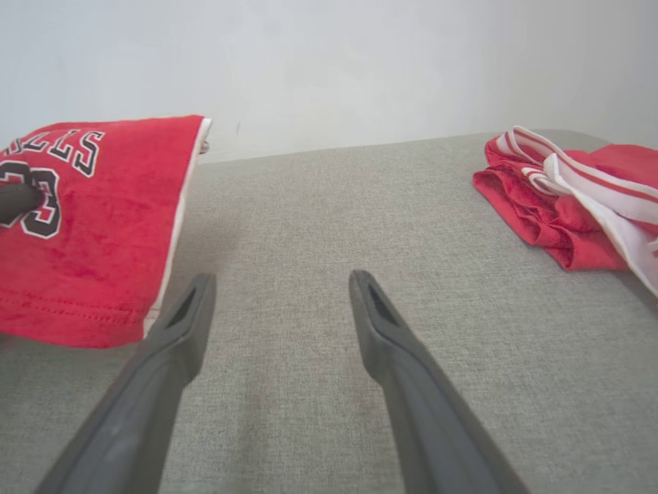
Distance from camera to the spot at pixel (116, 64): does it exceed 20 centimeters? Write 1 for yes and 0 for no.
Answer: 1
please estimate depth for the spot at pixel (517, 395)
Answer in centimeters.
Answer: Roughly 15.5 centimeters.
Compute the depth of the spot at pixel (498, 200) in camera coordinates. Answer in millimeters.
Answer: Roughly 276 millimeters.
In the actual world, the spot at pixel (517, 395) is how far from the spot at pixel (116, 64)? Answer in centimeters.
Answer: Roughly 64.3 centimeters.
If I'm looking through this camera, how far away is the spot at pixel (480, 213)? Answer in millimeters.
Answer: Roughly 267 millimeters.
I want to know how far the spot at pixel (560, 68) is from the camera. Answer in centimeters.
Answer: Roughly 54.4 centimeters.
